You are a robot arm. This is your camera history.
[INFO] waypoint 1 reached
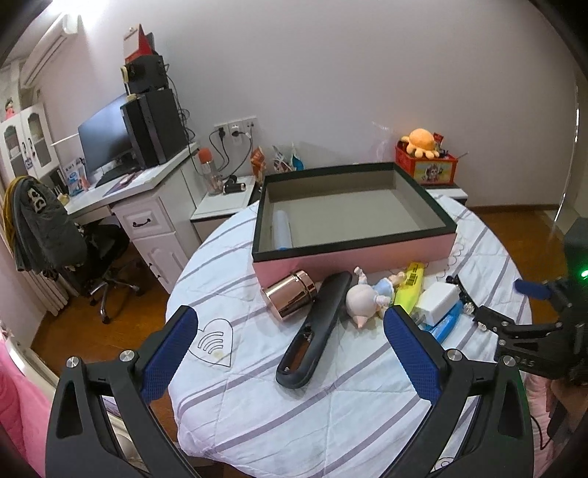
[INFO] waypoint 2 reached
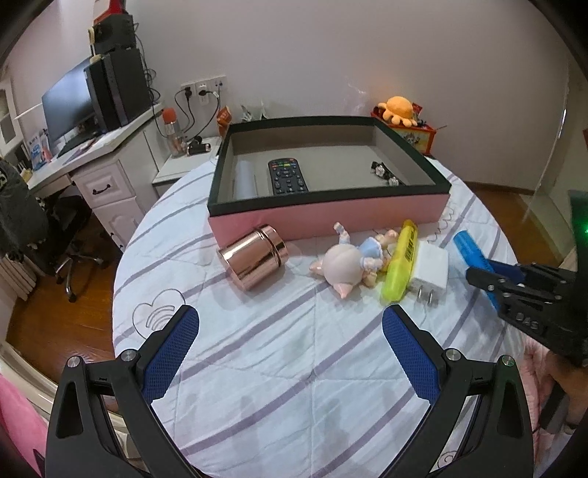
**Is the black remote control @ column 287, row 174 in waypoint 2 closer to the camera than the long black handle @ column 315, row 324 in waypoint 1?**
No.

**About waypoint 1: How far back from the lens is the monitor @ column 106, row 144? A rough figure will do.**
37 inches.

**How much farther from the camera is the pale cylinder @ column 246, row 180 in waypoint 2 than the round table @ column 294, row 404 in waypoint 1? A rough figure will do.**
4 inches.

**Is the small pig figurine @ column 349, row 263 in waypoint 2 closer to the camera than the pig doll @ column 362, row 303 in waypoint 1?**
Yes.

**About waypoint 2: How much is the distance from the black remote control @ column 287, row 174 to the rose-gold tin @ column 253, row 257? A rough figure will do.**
6 inches.

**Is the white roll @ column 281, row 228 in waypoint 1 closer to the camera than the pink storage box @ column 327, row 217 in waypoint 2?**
No.

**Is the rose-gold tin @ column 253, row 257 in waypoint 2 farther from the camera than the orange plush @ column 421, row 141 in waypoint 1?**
No.

